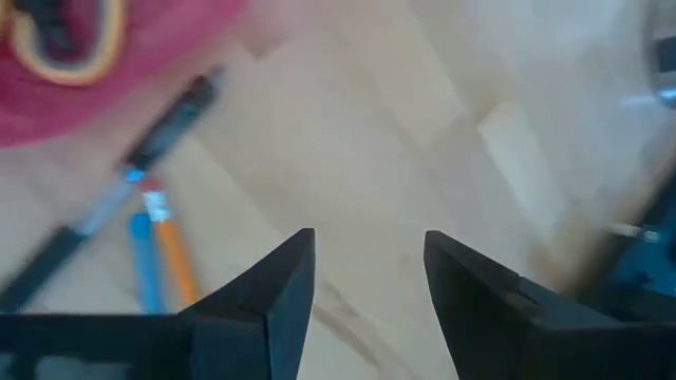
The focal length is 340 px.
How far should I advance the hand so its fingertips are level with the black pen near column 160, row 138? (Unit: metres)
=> ~0.058 m
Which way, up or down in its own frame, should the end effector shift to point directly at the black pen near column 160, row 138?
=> up
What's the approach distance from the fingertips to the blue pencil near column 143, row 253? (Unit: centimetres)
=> ~4.2 cm
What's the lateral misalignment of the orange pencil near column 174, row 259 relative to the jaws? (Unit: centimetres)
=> left by 8.9 cm
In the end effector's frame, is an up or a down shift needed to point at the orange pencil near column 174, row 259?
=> down
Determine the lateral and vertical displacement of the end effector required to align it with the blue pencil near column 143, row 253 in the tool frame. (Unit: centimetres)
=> left by 10.1 cm, then down by 2.7 cm
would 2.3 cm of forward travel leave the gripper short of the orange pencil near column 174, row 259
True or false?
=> true
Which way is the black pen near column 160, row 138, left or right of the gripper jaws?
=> left
